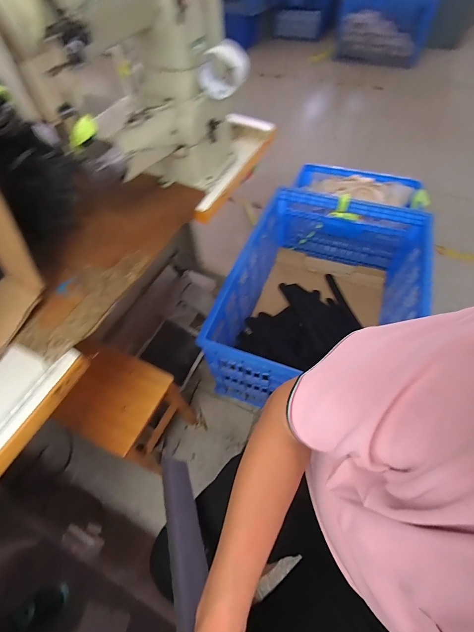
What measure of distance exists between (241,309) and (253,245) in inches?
10.35

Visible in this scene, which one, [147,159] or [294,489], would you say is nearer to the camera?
[294,489]

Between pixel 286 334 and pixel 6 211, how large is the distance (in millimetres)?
1017

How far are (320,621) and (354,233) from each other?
1277 mm

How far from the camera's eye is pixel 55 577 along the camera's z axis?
2.391 feet

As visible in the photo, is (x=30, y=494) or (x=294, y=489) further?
(x=30, y=494)

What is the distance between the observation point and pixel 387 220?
1.23 meters

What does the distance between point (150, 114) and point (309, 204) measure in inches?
32.93

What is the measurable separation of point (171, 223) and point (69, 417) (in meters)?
0.54

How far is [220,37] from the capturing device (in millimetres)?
643

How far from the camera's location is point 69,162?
0.50m

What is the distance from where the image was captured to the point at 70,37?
0.39 m

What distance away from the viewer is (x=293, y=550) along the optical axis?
471 millimetres

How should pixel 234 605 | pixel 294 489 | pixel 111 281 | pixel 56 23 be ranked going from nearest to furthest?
1. pixel 234 605
2. pixel 294 489
3. pixel 56 23
4. pixel 111 281

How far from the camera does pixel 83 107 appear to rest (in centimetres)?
98.4

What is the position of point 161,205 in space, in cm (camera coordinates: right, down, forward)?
(-16.4, -24.1, 65.2)

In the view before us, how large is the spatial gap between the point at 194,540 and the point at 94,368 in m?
0.55

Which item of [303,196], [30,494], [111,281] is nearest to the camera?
[111,281]

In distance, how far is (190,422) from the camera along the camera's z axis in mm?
1134

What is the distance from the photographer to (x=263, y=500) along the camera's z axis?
1.025ft

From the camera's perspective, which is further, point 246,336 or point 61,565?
point 246,336

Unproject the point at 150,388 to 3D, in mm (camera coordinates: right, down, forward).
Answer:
(-231, 194, 802)

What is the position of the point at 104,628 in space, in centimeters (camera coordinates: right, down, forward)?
(-31.4, 74.1, 71.2)
